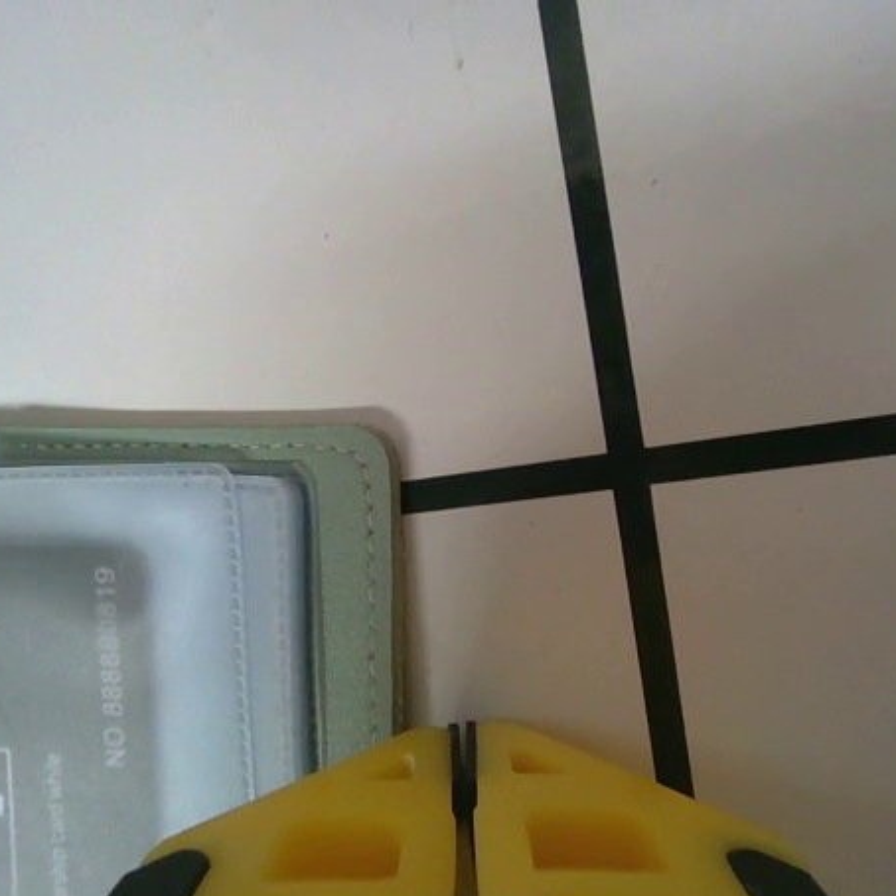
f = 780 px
For the fingertips to meet the grey card at pixel (34, 691), what sideways, vertical and forward/back shift is required? Tell me briefly.
2.3in to the left, 0.0in up and 0.5in forward, relative to the hand.
